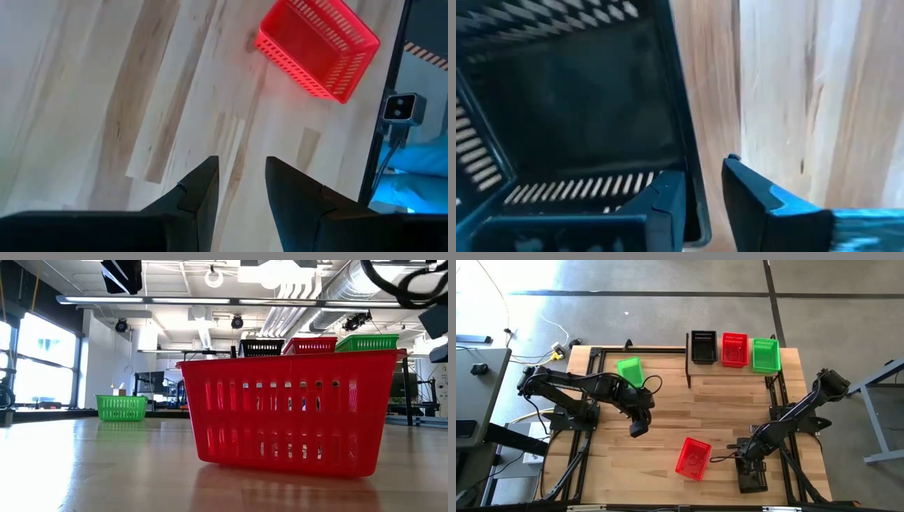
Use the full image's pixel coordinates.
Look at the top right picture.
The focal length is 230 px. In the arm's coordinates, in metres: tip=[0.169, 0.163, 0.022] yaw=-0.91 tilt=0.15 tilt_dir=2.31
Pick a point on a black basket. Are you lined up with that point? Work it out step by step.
Black basket: at (576, 120)
Where the gripper would land: (709, 134)
Gap right in the image ~ -0.082 m
Gap up in the image ~ 0.010 m
Image right, in the arm's axes = (cos(yaw), sin(yaw)) = (cos(-0.91), sin(-0.91)) = (0.614, -0.790)
Image up, in the arm's axes = (-sin(yaw), cos(yaw)) = (0.790, 0.614)
Move = gap right * image right + gap up * image up = -0.082 * (0.614, -0.790) + 0.010 * (0.790, 0.614) = (-0.042, 0.071) m
Target = tip + move = (0.169, 0.163) + (-0.042, 0.071) = (0.127, 0.234) m
Distance to move = sqrt((-0.042)**2 + 0.071**2) = 0.082 m
Lined up (within 0.02 m)? 0.082 >= 0.02, so no
